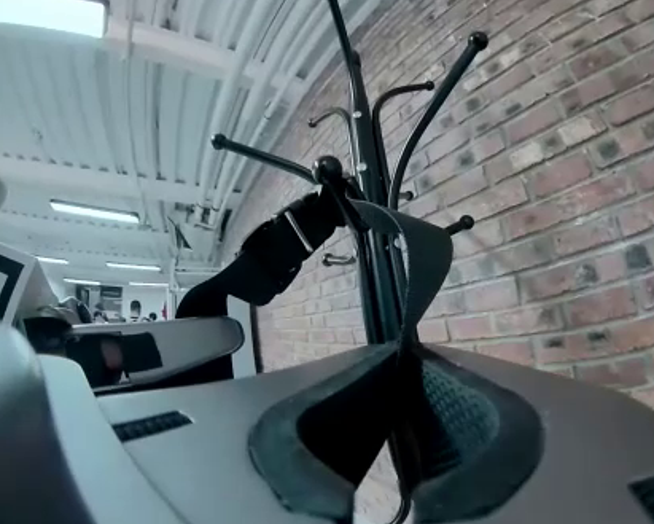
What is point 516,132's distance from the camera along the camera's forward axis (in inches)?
12.44

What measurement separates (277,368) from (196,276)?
6.658ft

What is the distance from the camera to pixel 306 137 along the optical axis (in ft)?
3.93

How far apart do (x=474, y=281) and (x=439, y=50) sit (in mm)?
637

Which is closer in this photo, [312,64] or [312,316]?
[312,316]

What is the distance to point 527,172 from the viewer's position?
30.8 cm

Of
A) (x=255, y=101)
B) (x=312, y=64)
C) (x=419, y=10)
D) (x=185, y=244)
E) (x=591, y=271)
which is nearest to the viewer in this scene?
(x=591, y=271)

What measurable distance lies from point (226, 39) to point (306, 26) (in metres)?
0.72

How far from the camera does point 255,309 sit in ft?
6.23

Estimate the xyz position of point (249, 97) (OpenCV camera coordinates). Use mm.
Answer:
(-534, -962, 1302)

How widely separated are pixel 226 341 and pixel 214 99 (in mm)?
2234

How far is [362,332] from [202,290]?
64.0cm

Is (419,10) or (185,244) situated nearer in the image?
(419,10)

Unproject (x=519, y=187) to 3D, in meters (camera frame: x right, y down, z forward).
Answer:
(0.343, -0.130, 0.325)

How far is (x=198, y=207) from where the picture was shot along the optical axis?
2.73 meters

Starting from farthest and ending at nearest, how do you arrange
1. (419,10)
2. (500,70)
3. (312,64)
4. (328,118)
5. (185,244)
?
(185,244)
(312,64)
(328,118)
(419,10)
(500,70)

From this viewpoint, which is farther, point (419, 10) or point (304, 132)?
point (304, 132)

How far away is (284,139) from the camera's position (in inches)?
60.68

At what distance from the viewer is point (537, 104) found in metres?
0.27

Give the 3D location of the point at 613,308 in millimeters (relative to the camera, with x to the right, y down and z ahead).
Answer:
(413, 95, 198)

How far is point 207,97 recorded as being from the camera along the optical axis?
1.69 m

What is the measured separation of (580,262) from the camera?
0.799 ft

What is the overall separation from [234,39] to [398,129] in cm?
146.3
